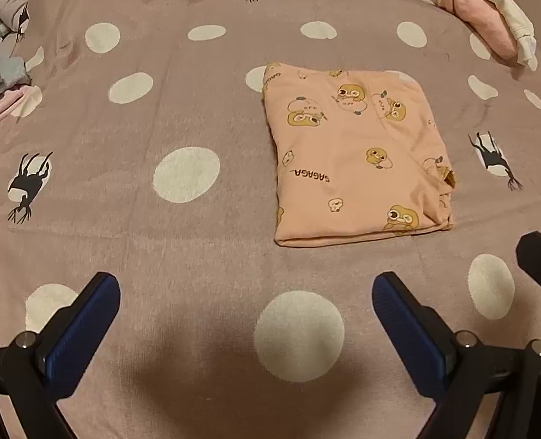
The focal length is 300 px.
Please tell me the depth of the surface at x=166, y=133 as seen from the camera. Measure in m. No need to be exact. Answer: approximately 0.30 m
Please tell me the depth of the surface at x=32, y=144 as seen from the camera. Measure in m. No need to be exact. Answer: approximately 0.28 m
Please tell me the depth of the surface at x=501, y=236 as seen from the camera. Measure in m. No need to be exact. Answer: approximately 0.25 m
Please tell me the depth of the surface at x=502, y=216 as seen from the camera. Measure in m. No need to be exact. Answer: approximately 0.26 m
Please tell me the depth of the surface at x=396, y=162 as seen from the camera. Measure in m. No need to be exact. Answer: approximately 0.27 m
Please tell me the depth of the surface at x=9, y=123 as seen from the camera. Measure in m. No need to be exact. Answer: approximately 0.29 m
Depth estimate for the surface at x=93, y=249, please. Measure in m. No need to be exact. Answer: approximately 0.22 m
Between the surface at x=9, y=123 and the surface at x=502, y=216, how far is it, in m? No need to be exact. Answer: approximately 0.63 m
